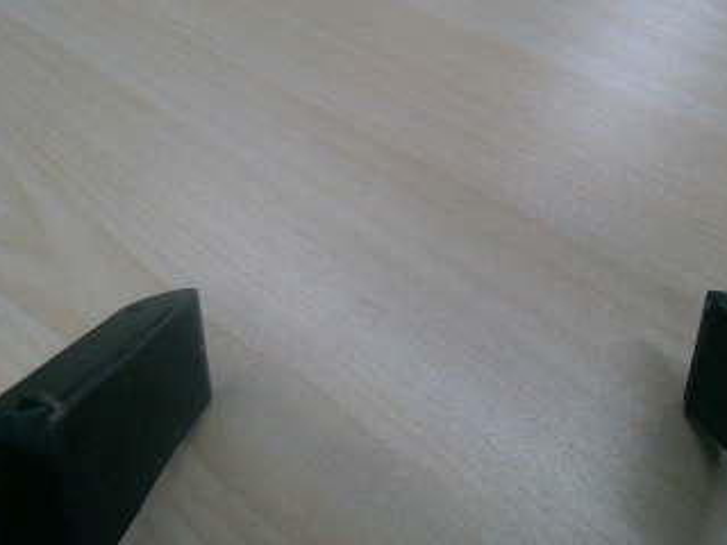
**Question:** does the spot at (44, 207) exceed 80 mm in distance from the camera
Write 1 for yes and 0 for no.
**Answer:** 1

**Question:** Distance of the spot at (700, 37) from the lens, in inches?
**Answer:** around 5.7 in

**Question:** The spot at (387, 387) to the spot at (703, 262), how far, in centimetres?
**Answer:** around 7.7 cm

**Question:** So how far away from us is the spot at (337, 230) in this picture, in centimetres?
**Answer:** around 11.6 cm

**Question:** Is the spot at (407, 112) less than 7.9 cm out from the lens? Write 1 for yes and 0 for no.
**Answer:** 0

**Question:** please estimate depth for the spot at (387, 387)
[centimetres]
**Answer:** around 9.7 cm

